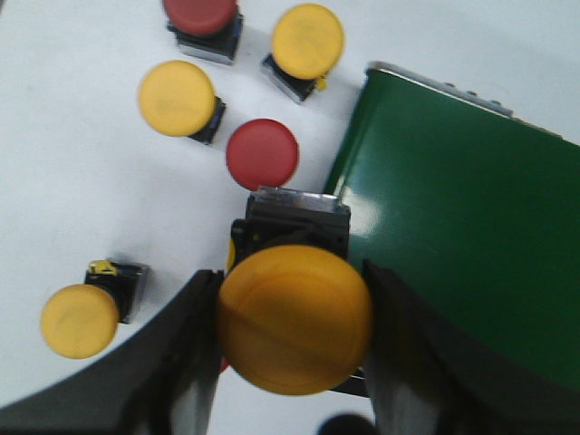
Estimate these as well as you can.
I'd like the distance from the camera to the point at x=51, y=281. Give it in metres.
~0.298 metres
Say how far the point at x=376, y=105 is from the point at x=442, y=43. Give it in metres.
~0.109 metres
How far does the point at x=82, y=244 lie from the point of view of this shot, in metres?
~0.298 metres
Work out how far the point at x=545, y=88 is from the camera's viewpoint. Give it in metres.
~0.315 metres
